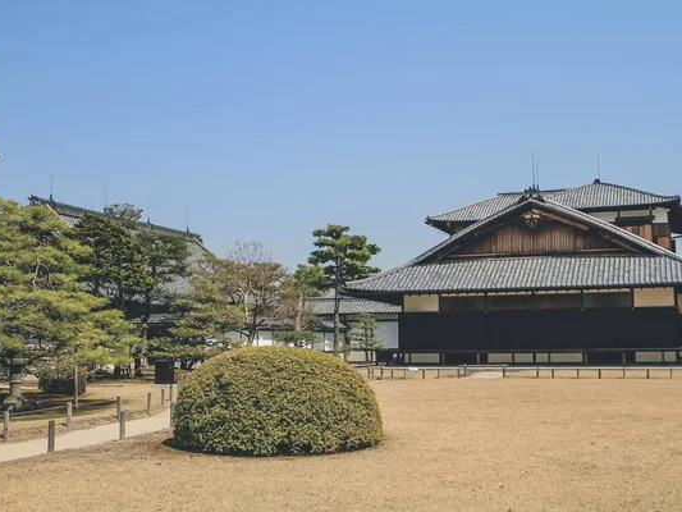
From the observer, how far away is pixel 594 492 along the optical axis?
27.8ft

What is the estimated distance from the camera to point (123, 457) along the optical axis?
36.9 feet

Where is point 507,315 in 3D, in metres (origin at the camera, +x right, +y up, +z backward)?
(8.21, -2.94, -35.27)

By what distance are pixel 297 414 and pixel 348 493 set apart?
9.14 feet

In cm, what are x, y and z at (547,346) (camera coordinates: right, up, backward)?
(995, -436, -3446)

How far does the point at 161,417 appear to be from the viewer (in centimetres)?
1756

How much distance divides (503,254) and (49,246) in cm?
2443

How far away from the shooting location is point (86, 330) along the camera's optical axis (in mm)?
19940

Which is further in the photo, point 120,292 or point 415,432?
point 120,292

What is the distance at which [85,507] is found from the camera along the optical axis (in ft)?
26.6

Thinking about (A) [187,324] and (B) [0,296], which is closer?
(B) [0,296]

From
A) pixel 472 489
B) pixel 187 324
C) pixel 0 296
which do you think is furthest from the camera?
pixel 187 324

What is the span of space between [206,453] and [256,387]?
1.33 meters

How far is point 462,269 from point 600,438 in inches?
1007

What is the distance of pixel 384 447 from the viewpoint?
1169 cm

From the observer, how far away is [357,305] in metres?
49.5

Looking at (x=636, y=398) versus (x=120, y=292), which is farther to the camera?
(x=120, y=292)

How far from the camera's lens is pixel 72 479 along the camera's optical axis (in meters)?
9.60

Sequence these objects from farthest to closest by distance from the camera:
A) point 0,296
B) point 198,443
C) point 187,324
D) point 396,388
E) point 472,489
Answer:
point 187,324
point 396,388
point 0,296
point 198,443
point 472,489

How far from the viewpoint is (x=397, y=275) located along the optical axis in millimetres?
38338

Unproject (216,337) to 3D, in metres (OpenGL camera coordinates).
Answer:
(-5.39, -3.53, -31.20)

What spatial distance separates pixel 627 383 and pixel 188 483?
63.5 feet

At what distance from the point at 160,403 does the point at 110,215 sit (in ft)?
79.5
